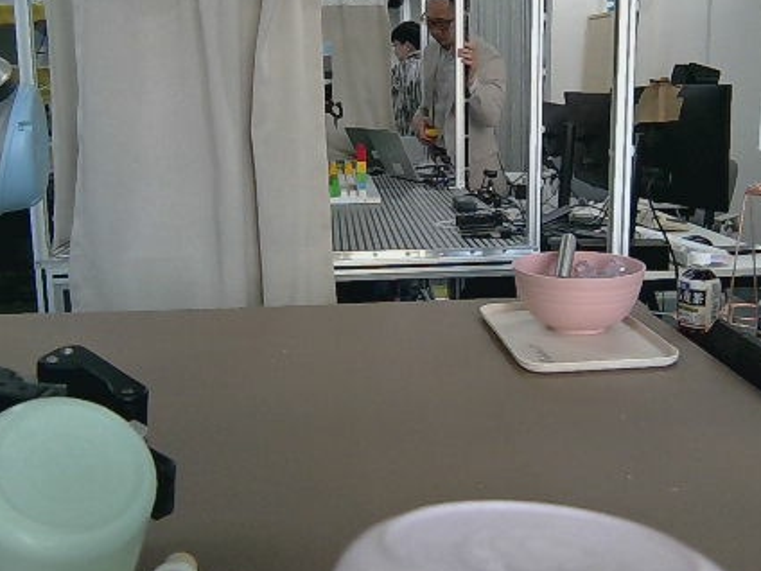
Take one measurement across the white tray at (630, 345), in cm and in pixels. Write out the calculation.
Physical span ≈ 26.0 cm
Opposite edges: (496, 332), (676, 358)
Span in pixels = √((676 - 496)² + (358 - 332)²) = 182 px
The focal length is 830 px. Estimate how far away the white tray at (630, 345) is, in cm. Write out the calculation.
Depth = focal length · physical span / span in pixels = 830 · 26.0 / 182 = 118.6 cm
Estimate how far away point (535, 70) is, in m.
2.059
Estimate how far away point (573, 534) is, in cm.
18.2
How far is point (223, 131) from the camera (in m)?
1.912
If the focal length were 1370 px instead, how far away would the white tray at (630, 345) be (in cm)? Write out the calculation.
Depth = focal length · physical span / span in pixels = 1370 · 26.0 / 182 = 195.7 cm
